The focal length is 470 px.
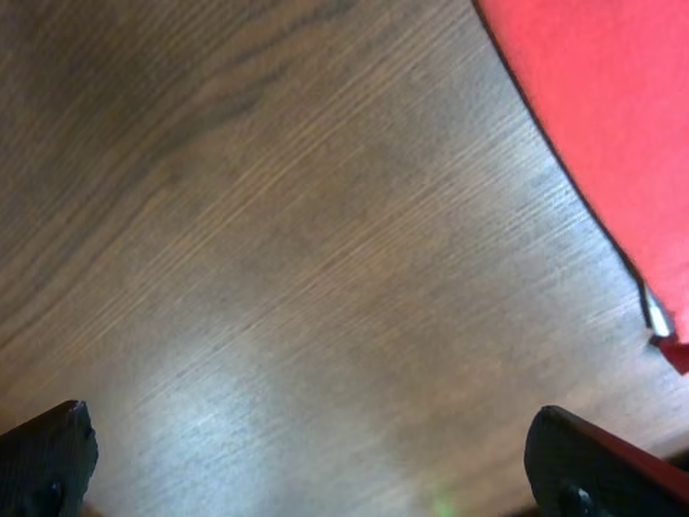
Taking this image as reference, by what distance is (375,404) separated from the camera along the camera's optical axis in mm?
261

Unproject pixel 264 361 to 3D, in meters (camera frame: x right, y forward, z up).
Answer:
(-0.042, 0.242, -0.054)

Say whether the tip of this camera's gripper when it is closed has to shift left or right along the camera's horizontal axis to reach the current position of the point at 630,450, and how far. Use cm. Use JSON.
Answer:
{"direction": "right", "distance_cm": 5.1}

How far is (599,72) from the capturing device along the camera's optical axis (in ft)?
0.563

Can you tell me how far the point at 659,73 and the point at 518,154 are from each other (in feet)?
0.170

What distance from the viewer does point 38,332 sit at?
0.748 ft

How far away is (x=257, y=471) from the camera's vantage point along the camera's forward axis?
0.289m

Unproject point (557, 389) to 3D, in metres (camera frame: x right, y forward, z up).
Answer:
(0.115, 0.261, -0.071)

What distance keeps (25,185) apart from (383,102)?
155mm

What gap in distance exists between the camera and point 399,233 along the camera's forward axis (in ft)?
0.682

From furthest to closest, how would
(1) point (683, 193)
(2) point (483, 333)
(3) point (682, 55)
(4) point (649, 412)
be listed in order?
1. (4) point (649, 412)
2. (2) point (483, 333)
3. (1) point (683, 193)
4. (3) point (682, 55)

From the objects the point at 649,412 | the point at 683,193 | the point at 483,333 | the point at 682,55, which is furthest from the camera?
the point at 649,412

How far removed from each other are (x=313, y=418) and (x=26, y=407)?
16.7cm

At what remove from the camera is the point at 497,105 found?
0.181m

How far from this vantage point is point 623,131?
0.183 m

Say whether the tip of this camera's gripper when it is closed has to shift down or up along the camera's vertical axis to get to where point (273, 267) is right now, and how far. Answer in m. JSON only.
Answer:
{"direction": "up", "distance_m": 0.030}

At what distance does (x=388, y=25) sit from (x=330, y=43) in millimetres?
21

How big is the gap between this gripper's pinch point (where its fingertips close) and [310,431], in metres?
0.190

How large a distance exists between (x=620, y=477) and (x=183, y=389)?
0.226 m

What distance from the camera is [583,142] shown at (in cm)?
18.5

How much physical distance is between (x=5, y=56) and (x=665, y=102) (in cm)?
24.4

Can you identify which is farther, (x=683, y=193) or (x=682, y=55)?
(x=683, y=193)

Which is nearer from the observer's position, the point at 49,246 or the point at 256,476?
the point at 49,246

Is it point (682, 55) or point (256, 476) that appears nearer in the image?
point (682, 55)

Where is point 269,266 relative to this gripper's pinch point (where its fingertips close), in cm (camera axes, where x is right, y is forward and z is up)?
(-2.8, 11.9, 3.1)

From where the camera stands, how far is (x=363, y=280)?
0.219 meters

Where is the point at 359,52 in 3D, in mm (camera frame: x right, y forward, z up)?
(5, 169, 75)
